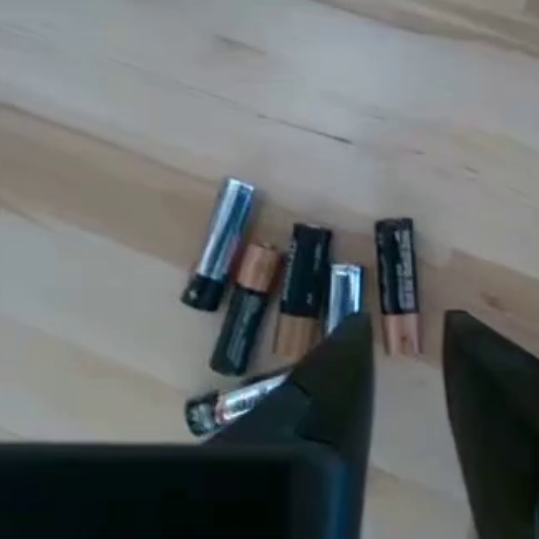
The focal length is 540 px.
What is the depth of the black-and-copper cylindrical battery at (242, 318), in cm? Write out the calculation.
Real size: about 4.8 cm
Edges: (226, 373), (265, 244)
Size in pixels = sqrt((265 - 226)^2 + (373 - 244)^2) = 135 px
Distance = focal length * real size / size in pixels = 540 * 4.8 / 135 = 19.2 cm
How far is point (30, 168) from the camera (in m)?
0.210
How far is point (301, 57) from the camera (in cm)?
20.0
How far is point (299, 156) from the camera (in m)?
0.201
